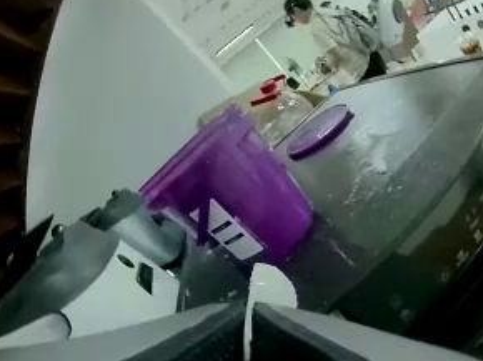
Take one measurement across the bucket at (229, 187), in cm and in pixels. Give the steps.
Actual span ≈ 12.4 cm
Edges: (196, 239), (279, 159)
Span in the image = sqrt((279 - 196)^2 + (239 - 159)^2) = 115 px
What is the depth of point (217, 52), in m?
5.461
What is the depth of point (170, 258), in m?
1.055
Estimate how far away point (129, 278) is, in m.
0.511
